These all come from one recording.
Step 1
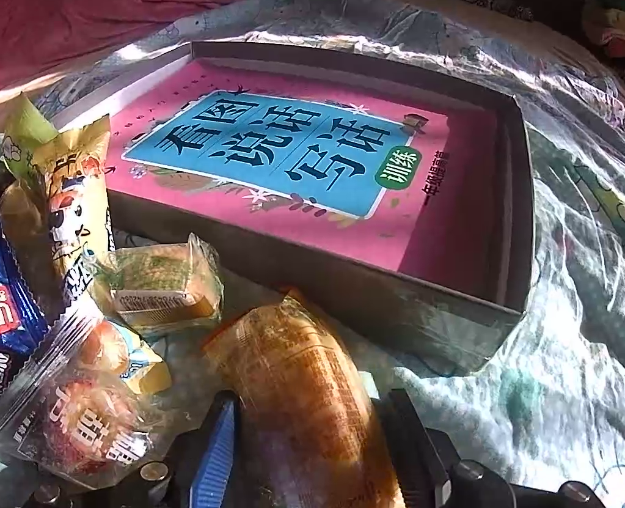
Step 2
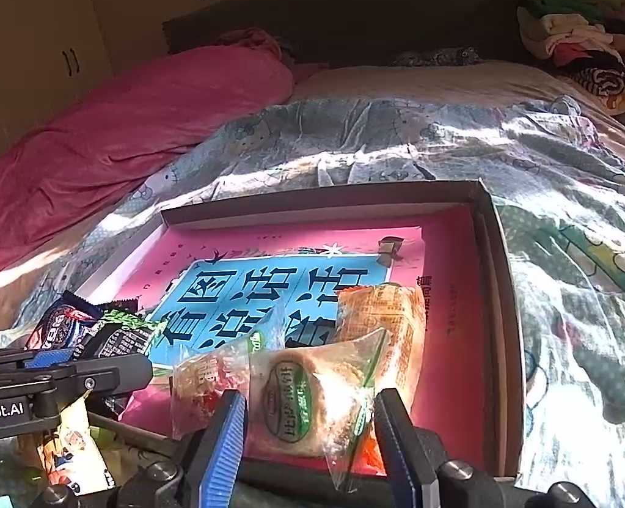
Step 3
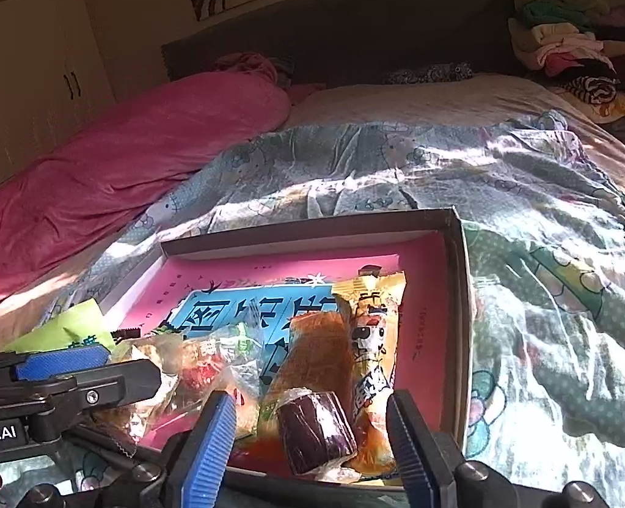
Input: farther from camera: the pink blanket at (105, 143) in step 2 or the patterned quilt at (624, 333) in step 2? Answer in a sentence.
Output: The farther one is the pink blanket.
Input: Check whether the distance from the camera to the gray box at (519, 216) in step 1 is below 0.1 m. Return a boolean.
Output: false
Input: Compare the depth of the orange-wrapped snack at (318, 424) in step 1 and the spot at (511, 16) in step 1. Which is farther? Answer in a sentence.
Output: The spot at (511, 16) in step 1 sits farther back.
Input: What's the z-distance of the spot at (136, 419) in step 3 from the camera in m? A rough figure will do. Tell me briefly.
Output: Roughly 0.16 m.
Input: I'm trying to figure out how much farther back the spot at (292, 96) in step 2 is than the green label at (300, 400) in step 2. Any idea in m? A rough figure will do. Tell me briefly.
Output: 1.04 m, approximately.
